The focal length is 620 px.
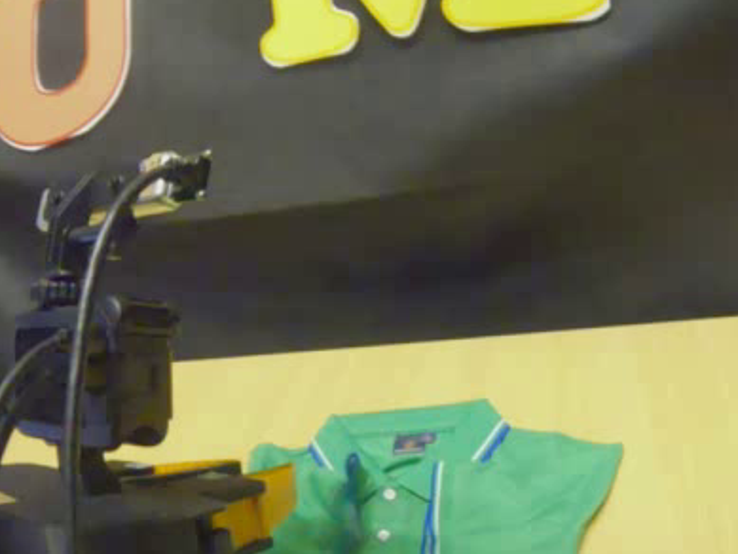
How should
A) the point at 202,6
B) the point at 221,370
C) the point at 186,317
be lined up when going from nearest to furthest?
the point at 202,6
the point at 221,370
the point at 186,317

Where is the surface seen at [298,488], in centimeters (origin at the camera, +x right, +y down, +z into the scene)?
(-6.6, 19.2, 47.4)

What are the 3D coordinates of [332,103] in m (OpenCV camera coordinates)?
(-0.046, -0.197, 0.594)

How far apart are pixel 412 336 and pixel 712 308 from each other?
35.1 centimetres

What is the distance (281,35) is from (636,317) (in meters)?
0.52

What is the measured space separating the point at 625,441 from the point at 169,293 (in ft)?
1.95

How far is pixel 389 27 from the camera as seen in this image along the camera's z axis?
53.7 cm

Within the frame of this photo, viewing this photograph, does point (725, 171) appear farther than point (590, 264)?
No

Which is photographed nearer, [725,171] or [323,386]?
[725,171]

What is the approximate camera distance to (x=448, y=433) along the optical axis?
503 millimetres

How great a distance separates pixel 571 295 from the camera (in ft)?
2.07

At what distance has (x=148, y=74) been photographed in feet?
2.08

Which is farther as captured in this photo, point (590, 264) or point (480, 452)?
point (590, 264)

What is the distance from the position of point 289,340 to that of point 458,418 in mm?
318

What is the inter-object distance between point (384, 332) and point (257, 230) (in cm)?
20.6

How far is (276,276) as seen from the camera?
72.3 cm

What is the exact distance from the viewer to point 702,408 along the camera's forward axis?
17.54 inches

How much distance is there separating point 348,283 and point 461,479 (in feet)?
1.08

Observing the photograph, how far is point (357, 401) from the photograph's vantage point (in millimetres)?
587

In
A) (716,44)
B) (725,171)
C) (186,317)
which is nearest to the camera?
(716,44)

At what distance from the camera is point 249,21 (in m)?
0.58

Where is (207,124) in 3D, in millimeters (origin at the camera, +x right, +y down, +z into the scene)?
(-188, -191, 643)

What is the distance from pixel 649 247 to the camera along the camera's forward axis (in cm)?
57.4
